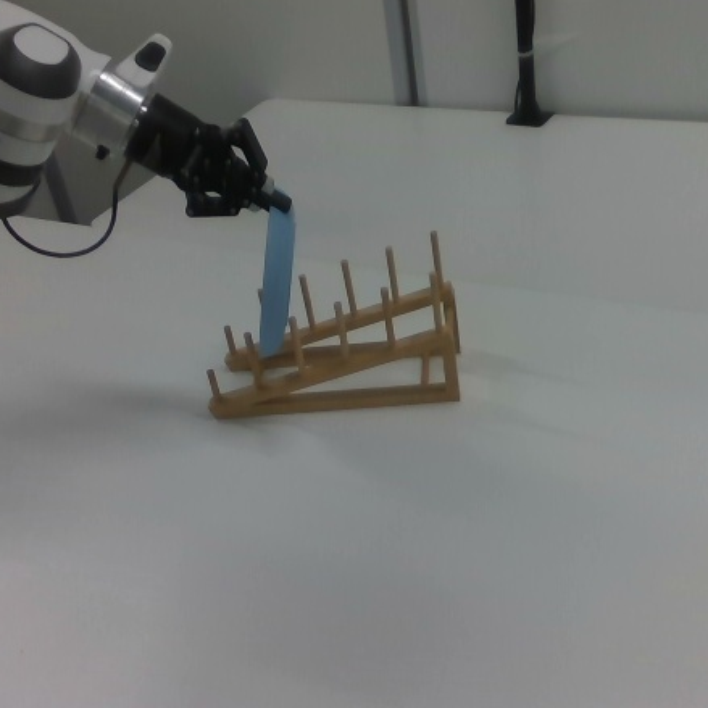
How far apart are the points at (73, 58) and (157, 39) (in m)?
0.101
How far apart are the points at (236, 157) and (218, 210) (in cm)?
6.1
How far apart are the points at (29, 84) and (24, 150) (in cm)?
6.6
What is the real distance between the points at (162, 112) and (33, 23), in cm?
14.7
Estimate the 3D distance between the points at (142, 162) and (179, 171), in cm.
4.4
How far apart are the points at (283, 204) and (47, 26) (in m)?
0.293
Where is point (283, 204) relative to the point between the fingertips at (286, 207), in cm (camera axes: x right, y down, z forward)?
-0.2, -0.2, -1.4
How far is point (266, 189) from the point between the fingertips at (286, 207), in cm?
3.2
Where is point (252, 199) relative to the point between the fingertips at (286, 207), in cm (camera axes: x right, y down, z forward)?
-3.6, -0.7, -1.2
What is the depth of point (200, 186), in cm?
104.5
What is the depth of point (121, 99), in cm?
97.8
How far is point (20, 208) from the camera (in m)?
0.967
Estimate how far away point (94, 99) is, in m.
0.970
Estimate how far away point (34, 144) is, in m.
0.910
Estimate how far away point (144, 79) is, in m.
0.994
